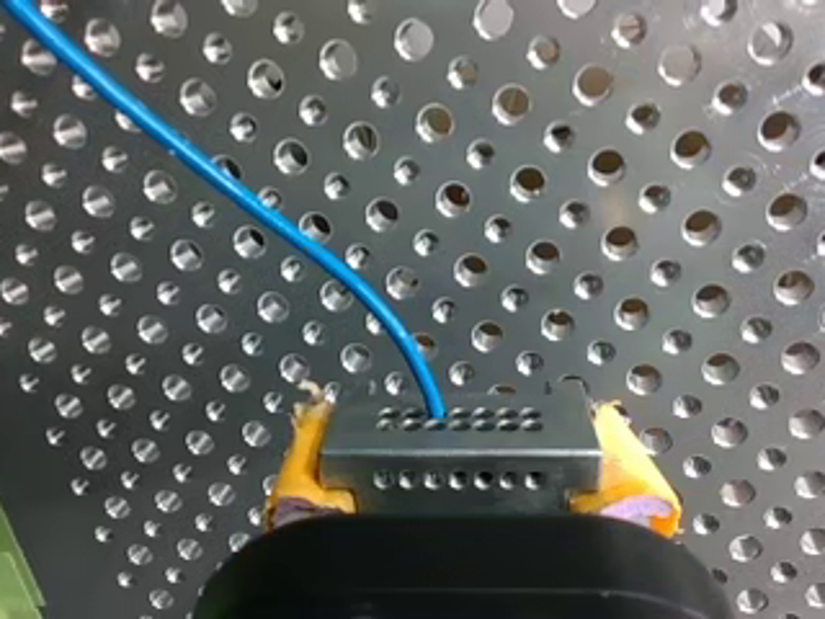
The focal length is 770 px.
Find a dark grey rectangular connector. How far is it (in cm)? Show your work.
Pixel: (498, 457)
Opposite edges: (323, 450), (599, 450)
Span in the image = 599 - 323 = 276 px
True span: about 4.3 cm
Depth = focal length * true span / span in the image = 770 * 4.3 / 276 = 12.0 cm
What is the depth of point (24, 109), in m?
0.216
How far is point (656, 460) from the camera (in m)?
0.226
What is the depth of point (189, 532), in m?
0.266
